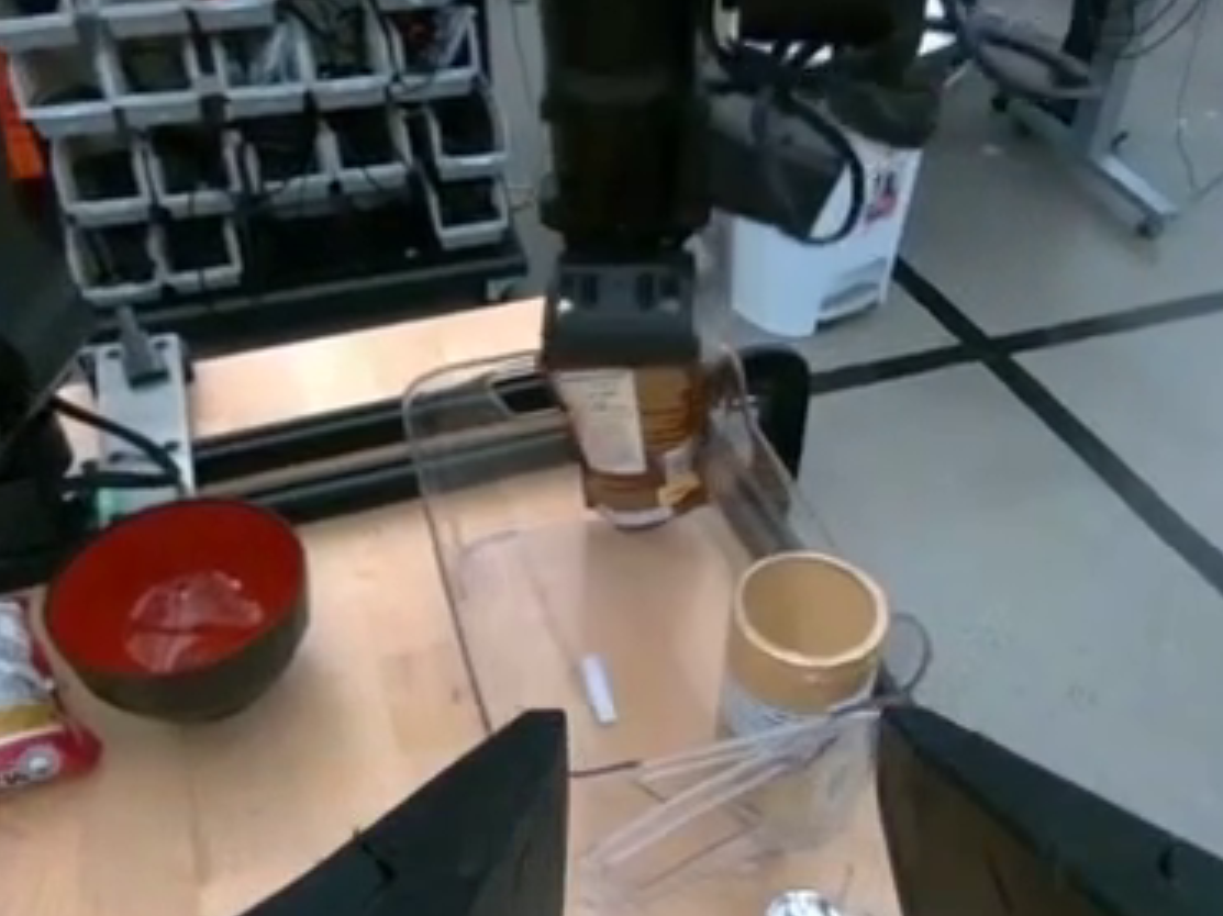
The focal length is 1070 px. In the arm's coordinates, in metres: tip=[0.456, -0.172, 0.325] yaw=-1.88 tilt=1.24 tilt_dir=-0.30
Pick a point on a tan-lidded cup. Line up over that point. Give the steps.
Tan-lidded cup: at (805, 604)
Spot straight below the gripper: below the image
Error right in the image ≈ 0.057 m
Error up in the image ≈ 0.231 m
Image right, in the arm's axes = (cos(yaw), sin(yaw)) = (cos(-1.88), sin(-1.88)) = (-0.304, -0.953)
Image up, in the arm's axes = (-sin(yaw), cos(yaw)) = (0.953, -0.304)
Move = error right · image right + error up · image up = 0.057 · (-0.304, -0.953) + 0.231 · (0.953, -0.304) = (0.203, -0.125) m
Target = tip + move = (0.456, -0.172) + (0.203, -0.125) = (0.659, -0.297) m
Distance to move = √(0.203² + (-0.125)²) = 0.238 m
Lined up to begin with (within 0.02 m)? 0.238 ≥ 0.02, so no
